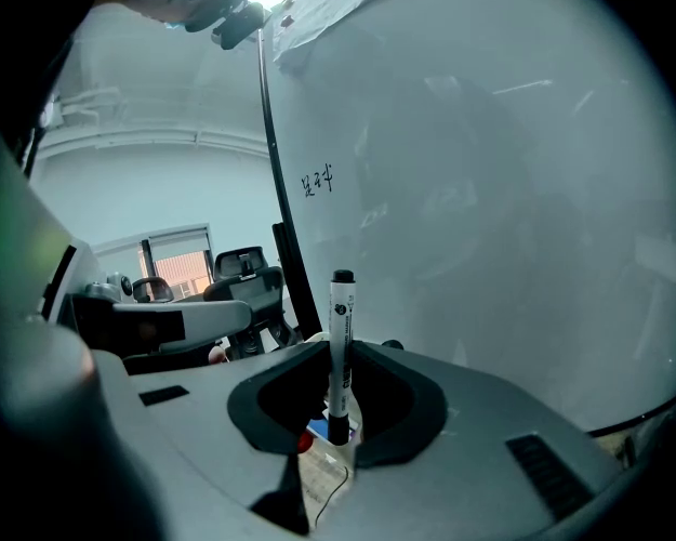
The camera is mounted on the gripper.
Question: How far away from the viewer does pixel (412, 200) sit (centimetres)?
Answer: roughly 10.8 centimetres

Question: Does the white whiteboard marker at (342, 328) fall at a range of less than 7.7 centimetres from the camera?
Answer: nope

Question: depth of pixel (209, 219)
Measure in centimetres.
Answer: roughly 170.5 centimetres

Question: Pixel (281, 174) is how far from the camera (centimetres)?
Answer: roughly 19.2 centimetres

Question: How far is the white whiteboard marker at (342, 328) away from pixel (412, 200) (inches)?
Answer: roughly 4.1 inches

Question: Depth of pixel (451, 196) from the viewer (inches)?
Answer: roughly 3.6 inches

